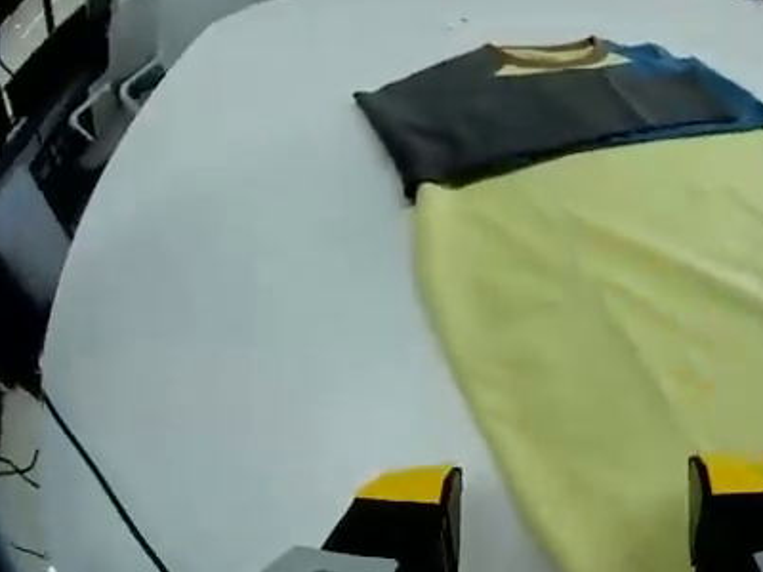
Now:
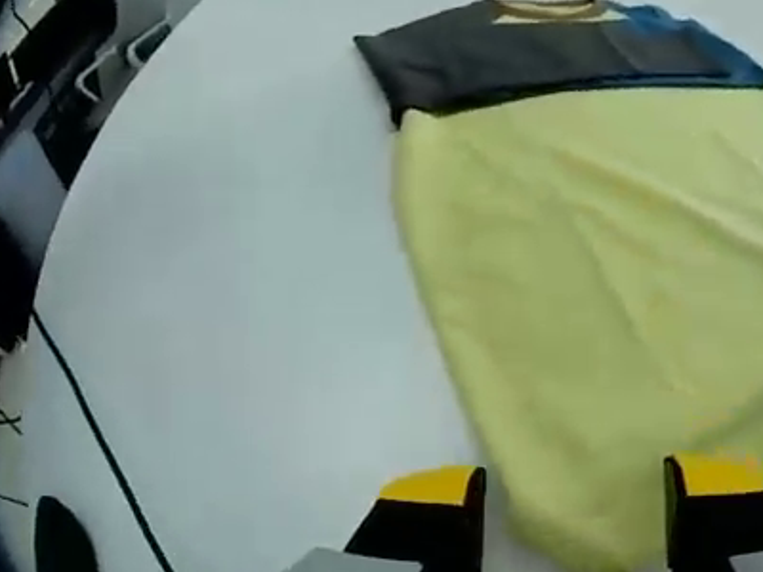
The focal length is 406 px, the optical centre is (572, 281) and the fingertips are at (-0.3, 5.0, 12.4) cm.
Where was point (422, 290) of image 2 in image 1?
[460, 383]
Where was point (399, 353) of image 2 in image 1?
[427, 427]
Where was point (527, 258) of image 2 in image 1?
[557, 340]
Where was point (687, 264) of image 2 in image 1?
[713, 334]
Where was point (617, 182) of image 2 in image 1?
[639, 252]
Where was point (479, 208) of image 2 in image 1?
[506, 290]
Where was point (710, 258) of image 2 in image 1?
[734, 325]
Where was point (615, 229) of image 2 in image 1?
[647, 306]
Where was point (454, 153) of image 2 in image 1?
[474, 228]
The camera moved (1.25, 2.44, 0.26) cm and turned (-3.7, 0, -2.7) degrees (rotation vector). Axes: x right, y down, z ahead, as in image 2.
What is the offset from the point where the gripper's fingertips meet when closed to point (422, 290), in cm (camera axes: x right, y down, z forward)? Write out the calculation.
Same point in image 1: (460, 383)
Lens distortion: small
Without the rotation = (460, 383) rotated by (3.7, 0, 2.7) degrees = (458, 350)
Parallax in y = 350 - 290 = 60 px
Pixels from centre = 350 - 281 = 69 px
Depth = (focal length * move down - pixels from centre * move ahead) / parallax = (406 * 2.44 - 69 * 0.26) / 60 = (990.64 - 17.94) / 60 = 972.7 / 60 = 16.2 cm
Right of the camera ~ -6.3 cm
Down from the camera ~ 0.4 cm
Offset = (right, down, depth) - fingertips = (-6.3, 0.4, 16.2) - (-0.3, 5.0, 12.4) = (-6.0, -4.6, 3.8) cm
Would closing now pinch that exact spot? no
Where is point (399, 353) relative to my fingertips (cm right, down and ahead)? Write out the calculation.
Same point in image 1: (427, 427)
Lens distortion: too large to triangulate
Estimated depth ~ 13.8 cm
Right of the camera ~ -6.4 cm
Down from the camera ~ 2.6 cm
Offset = (right, down, depth) - fingertips = (-6.4, 2.6, 13.8) - (-0.3, 5.0, 12.4) = (-6.1, -2.4, 1.4) cm
Would closing now pinch that exact spot? no
